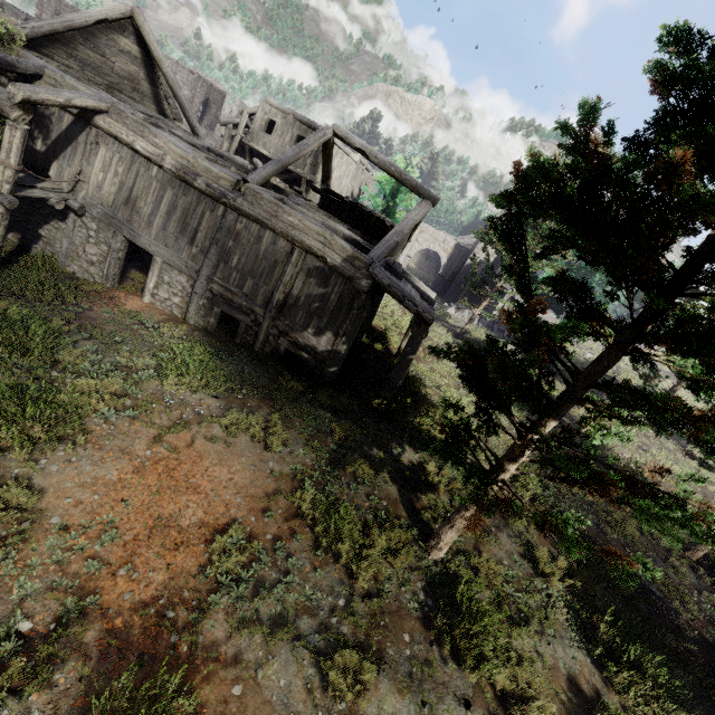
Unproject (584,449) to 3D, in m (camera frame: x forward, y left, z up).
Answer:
(6.42, -4.08, -1.65)

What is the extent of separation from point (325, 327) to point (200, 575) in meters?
7.25

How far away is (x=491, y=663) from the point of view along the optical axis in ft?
19.6

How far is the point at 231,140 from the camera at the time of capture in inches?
1162

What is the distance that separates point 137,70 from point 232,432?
1784 centimetres

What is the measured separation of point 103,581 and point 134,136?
11.6 metres

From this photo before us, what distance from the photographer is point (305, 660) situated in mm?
4926

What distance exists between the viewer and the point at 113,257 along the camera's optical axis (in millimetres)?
11719

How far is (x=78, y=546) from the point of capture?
16.5ft

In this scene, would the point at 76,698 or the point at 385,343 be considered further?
the point at 385,343

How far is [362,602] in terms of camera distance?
601 cm

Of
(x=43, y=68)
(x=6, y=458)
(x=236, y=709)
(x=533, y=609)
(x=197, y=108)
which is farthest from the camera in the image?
(x=197, y=108)

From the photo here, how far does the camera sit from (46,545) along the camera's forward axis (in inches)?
192

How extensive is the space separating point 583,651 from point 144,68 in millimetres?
24883

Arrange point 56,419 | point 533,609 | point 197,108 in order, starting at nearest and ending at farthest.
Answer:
point 56,419, point 533,609, point 197,108

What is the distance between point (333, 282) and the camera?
423 inches

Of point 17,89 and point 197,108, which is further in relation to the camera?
point 197,108

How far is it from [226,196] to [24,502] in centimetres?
884

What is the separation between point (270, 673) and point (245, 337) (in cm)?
884

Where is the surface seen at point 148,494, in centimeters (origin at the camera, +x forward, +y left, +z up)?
(600, 351, -230)

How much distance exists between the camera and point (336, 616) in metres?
5.62

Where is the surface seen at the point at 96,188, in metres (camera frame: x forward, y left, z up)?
(11.27, 8.23, 5.34)

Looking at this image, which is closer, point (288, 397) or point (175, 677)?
point (175, 677)
